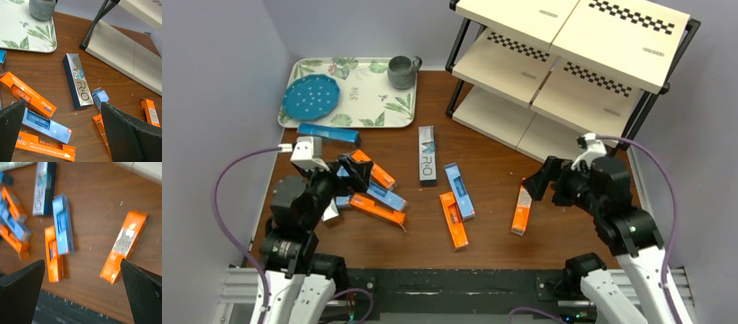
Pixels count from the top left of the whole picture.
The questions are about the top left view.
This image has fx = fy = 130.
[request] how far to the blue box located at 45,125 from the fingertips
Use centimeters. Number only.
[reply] 20.2
